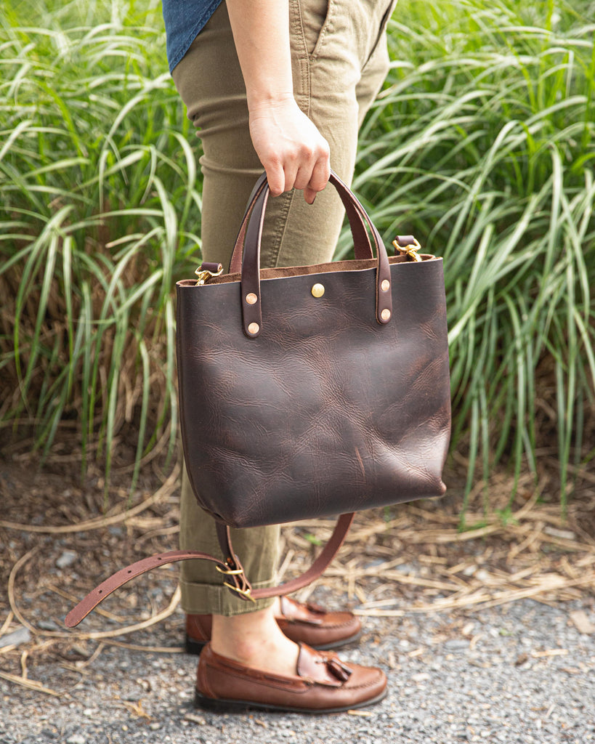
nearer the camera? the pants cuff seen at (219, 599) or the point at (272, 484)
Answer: the point at (272, 484)
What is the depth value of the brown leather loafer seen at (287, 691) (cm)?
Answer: 152.3 cm
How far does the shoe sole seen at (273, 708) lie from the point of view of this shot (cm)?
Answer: 153.1 cm
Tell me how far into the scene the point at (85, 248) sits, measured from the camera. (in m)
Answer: 2.027 m
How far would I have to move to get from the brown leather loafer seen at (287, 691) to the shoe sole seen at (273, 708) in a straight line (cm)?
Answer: 3.4 cm
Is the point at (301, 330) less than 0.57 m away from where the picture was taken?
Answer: no
